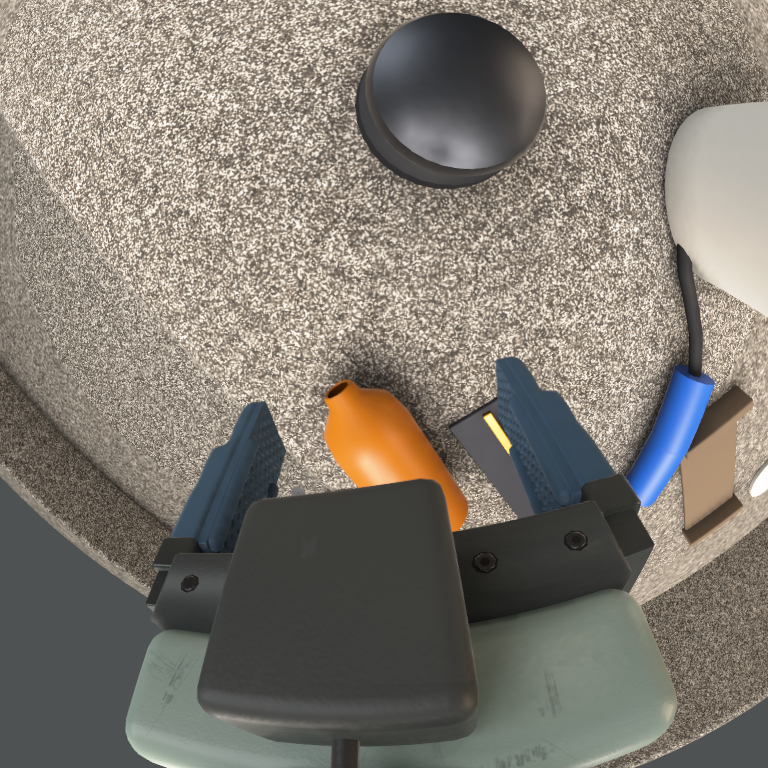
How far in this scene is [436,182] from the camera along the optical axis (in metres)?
0.216

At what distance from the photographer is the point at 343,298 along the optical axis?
26.9cm

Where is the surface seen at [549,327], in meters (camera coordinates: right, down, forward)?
(0.131, -0.045, 0.282)

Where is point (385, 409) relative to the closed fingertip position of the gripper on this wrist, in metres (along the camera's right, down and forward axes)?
(0.001, 0.008, 0.107)

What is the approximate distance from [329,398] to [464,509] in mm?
153

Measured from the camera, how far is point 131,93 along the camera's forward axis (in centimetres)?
17.9

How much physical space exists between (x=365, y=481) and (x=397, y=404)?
0.201 feet

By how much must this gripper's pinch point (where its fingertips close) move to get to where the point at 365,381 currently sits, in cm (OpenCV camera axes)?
(-1.5, -1.2, 14.5)

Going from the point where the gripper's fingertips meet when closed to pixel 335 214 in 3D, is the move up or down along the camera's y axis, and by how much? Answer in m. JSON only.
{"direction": "up", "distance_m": 0.124}

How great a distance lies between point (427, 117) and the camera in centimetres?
15.5

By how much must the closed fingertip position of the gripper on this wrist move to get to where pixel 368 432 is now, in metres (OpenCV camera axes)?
(-0.010, 0.023, 0.099)

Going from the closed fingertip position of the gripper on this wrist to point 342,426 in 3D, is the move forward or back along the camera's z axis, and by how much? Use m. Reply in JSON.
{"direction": "forward", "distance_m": 0.105}

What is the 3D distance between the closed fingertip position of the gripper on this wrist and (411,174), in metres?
0.152

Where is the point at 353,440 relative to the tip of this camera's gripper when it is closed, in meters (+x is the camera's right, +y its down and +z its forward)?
(-0.021, 0.028, 0.100)

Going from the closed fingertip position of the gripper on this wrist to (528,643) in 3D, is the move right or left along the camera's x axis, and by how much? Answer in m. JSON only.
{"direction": "right", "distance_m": 0.022}

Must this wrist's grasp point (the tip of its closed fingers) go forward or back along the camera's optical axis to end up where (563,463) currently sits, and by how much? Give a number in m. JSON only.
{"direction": "back", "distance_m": 0.066}

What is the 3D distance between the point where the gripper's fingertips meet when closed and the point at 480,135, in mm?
143

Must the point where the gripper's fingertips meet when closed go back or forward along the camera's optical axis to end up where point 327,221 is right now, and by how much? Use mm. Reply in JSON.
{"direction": "forward", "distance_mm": 83}

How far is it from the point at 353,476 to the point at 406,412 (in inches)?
2.43

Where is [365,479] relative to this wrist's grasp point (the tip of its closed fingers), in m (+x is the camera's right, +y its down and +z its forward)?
(-0.013, 0.059, 0.115)
